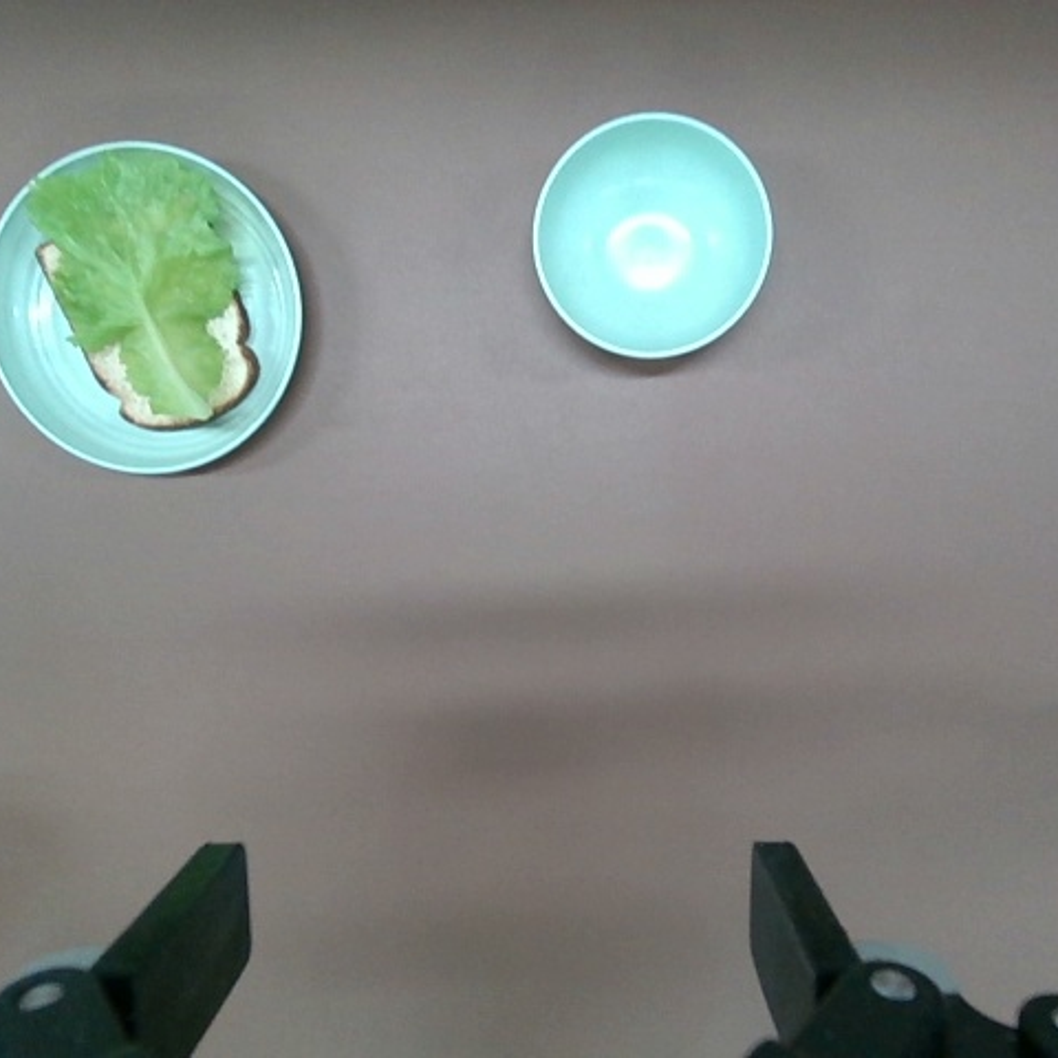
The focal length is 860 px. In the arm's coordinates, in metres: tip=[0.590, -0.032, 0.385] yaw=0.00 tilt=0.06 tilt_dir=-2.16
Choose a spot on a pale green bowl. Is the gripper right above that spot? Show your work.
Pale green bowl: at (653, 225)
Where the gripper would land: (559, 552)
Gap right in the image ≈ 0.061 m
Gap up in the image ≈ 0.202 m
Image right, in the arm's axes = (cos(yaw), sin(yaw)) = (cos(0.00), sin(0.00)) = (1.000, 0.000)
Image up, in the arm's axes = (-sin(yaw), cos(yaw)) = (0.000, 1.000)
Move = gap right × image right + gap up × image up = 0.061 × (1.000, 0.000) + 0.202 × (0.000, 1.000) = (0.061, 0.202) m
Goal = tip + move = (0.590, -0.032) + (0.061, 0.202) = (0.651, 0.170) m
Distance to move = √(0.061² + 0.202²) = 0.211 m
Lined up (within 0.02 m)? 0.211 ≥ 0.02, so no
